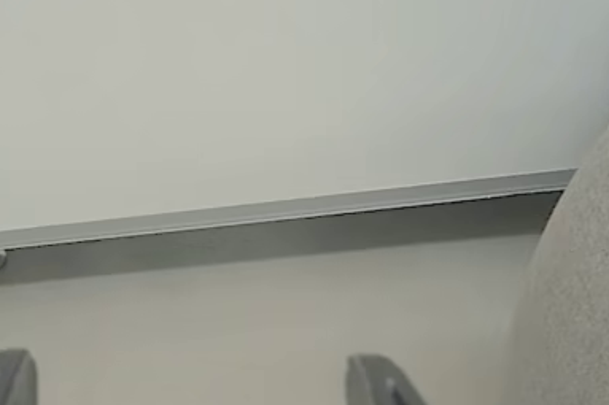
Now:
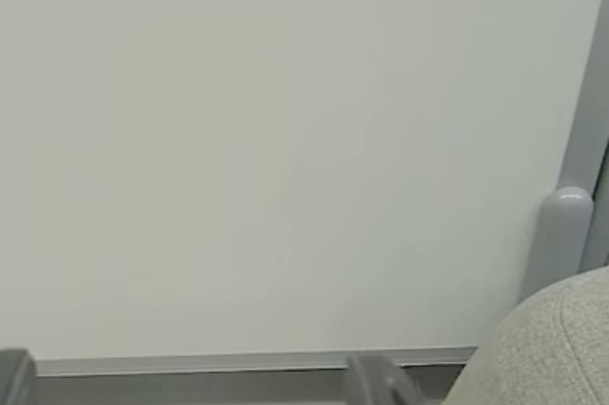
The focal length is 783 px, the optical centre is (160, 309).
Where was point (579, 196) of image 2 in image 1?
out of view
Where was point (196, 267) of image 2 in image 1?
[245, 102]
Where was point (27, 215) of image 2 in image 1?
[53, 56]
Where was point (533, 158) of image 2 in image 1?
out of view
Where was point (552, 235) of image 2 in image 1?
out of view
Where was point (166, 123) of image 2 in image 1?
out of view
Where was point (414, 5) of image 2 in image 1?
out of view
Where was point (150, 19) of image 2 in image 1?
out of view
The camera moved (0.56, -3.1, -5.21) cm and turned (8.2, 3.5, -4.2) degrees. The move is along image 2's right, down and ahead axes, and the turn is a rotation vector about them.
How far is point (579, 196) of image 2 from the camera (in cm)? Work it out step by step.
Match in image 1: out of view, so can't triangulate
Depth by eye ~ 59.2 cm
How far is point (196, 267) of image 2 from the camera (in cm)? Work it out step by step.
Match in image 1: (245, 102)
Lens distortion: small
With the camera's turn undone = (245, 102) rotated by (-8.2, -3.5, 4.2) degrees = (206, 224)
Parallax in y = 224 - 267 = -43 px
Pixels from centre = 224 - 309 = -85 px
Depth = (focal length * move down - pixels from centre * move ahead) / parallax = (783 * (-3.1) - (-85) * (-5.21)) / (-43) = (-2427.3 - 442.85) / (-43) = -2870.15 / (-43) = 66.7 cm
